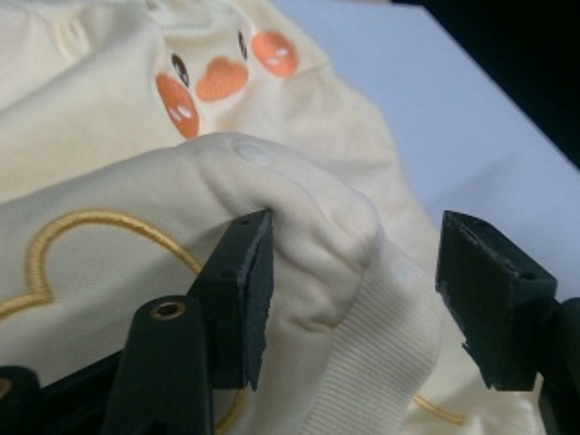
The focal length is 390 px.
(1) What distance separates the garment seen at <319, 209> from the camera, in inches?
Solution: roughly 4.7 inches
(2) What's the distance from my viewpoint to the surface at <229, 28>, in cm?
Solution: roughly 21.8 centimetres
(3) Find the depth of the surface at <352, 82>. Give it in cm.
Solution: roughly 30.2 centimetres
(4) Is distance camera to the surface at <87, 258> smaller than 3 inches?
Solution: no
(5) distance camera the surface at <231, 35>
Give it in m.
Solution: roughly 0.220 metres
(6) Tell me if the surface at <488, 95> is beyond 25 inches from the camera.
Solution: no
